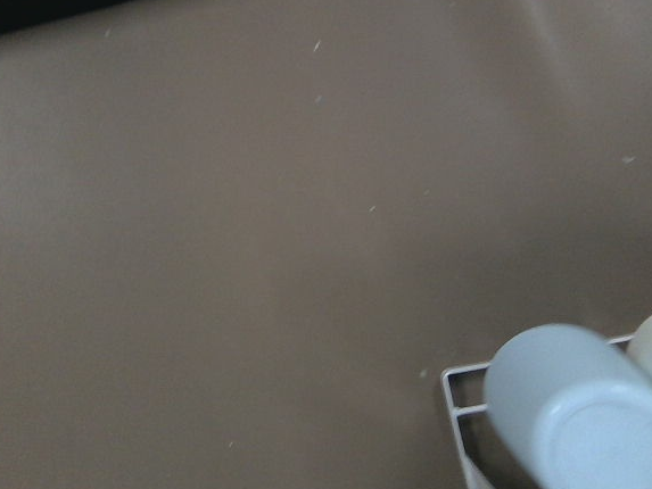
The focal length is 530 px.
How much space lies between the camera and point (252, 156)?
0.39 m

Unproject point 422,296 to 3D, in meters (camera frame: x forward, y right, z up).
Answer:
(0.364, 0.067, -0.036)

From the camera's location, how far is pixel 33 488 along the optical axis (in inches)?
14.31

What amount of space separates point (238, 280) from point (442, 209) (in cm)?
15.2

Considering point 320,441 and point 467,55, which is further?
point 467,55

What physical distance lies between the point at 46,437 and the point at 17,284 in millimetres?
110

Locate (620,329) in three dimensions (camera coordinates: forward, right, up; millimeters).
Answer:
(351, 197, -57)

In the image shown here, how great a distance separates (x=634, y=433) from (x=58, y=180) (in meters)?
0.39

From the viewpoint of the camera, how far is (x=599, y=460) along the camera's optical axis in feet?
0.63

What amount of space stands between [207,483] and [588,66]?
1.297 feet

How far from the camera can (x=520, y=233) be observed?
0.37 m

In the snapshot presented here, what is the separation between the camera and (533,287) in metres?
0.36

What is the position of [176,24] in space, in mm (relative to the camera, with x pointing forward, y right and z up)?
(406, -114, 168)

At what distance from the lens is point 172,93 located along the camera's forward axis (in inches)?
15.67

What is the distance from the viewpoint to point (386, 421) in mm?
353

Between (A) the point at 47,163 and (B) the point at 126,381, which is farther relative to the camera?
(A) the point at 47,163

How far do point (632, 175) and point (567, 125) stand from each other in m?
0.06

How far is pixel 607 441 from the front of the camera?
0.635 feet

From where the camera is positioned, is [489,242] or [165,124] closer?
[489,242]

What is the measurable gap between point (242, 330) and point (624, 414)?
0.24 metres

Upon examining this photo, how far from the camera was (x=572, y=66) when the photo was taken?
37.9 centimetres
